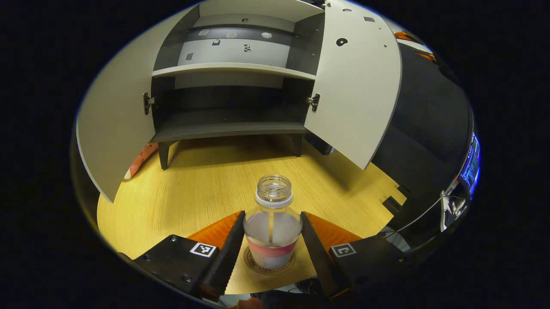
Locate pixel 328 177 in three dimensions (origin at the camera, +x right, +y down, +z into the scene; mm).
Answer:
(150, 67, 367)

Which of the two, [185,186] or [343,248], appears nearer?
[343,248]

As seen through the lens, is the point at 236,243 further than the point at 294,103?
No

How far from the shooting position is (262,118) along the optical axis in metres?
0.401

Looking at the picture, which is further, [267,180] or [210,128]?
[210,128]

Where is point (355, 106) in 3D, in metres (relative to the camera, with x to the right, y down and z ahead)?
(0.161, -0.114, 0.226)

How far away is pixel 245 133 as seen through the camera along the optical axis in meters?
0.314

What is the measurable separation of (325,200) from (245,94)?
50.7 cm

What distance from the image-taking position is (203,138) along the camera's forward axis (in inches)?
17.34

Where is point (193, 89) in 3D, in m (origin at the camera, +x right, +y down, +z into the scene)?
(-0.310, -0.287, 0.397)

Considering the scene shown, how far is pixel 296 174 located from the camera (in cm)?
35.8

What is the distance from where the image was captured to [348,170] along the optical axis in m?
0.409

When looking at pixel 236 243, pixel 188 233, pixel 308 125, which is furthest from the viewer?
pixel 308 125

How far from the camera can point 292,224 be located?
10.9 cm

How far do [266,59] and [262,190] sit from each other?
2.083 ft

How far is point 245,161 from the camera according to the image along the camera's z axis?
1.226 ft

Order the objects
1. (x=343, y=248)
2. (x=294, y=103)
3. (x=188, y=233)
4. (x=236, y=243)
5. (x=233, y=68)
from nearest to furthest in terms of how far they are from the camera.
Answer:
(x=343, y=248) < (x=236, y=243) < (x=188, y=233) < (x=233, y=68) < (x=294, y=103)

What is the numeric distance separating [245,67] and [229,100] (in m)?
0.277

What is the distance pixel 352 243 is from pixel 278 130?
0.309 m

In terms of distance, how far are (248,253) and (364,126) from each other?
0.322 m

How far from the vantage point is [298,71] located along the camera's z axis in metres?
0.284

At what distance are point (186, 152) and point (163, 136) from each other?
5.07 inches

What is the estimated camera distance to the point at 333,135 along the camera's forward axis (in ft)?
0.953
